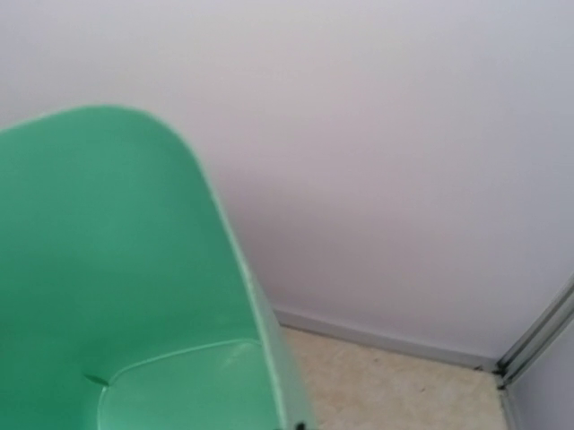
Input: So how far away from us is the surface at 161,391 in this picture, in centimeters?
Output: 34.4 centimeters
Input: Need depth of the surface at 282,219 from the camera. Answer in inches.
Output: 22.4 inches
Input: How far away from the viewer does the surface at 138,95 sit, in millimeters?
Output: 487 millimeters
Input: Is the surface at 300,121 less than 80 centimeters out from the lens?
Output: Yes
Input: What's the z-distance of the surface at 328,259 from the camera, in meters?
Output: 0.600 meters
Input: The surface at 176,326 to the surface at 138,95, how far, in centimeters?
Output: 27.7 centimeters
